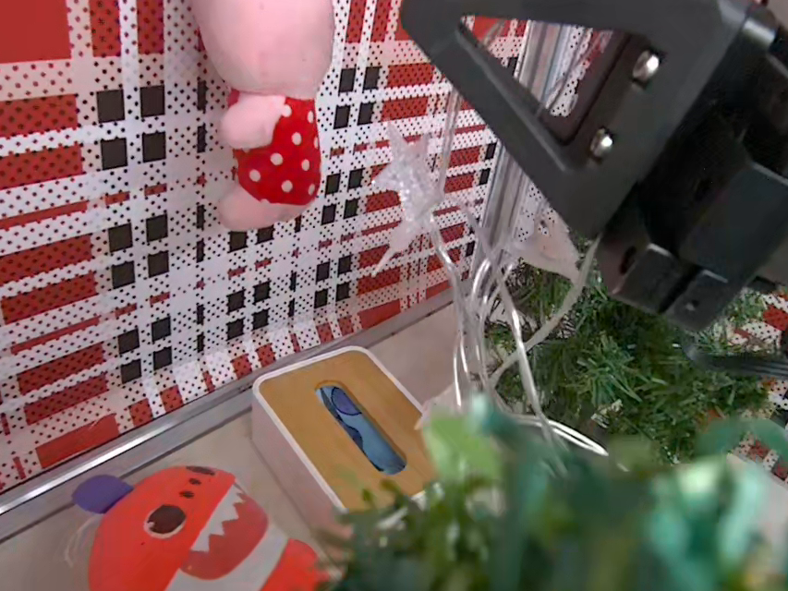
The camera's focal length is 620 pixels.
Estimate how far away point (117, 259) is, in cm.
50.5
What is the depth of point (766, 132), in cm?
15.0
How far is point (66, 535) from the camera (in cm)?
47.7
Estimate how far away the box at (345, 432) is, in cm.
54.2
